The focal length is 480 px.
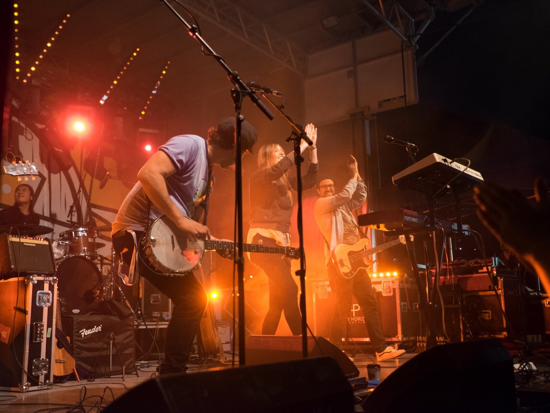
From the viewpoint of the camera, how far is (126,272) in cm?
698

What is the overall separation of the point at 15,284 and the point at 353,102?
6.70 m

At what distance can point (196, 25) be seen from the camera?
295 cm

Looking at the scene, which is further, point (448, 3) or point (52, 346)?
point (448, 3)

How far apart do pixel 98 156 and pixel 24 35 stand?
8.98ft

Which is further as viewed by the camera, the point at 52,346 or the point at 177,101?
the point at 177,101

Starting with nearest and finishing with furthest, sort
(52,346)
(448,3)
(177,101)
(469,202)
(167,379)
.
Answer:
1. (167,379)
2. (52,346)
3. (448,3)
4. (469,202)
5. (177,101)

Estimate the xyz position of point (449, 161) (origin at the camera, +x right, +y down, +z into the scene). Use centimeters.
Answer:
(156, -40, 423)

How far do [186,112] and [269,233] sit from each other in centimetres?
736

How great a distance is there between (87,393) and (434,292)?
3124mm

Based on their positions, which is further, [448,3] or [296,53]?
[296,53]

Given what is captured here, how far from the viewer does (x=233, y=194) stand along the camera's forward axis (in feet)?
34.1

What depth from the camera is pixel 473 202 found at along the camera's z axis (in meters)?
9.58

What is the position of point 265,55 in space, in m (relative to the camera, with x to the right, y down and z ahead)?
(-0.20, -3.23, 10.24)

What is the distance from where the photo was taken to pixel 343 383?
4.93 ft

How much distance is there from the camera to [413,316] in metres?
7.30

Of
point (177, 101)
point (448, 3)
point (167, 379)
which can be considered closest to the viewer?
point (167, 379)

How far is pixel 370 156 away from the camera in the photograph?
29.9 ft

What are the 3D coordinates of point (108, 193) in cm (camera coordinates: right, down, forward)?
(-374, -30, 1072)

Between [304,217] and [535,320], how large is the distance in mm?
4343

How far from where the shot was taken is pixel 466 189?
4661 millimetres

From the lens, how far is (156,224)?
3.21 metres

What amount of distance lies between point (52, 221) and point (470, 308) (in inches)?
310
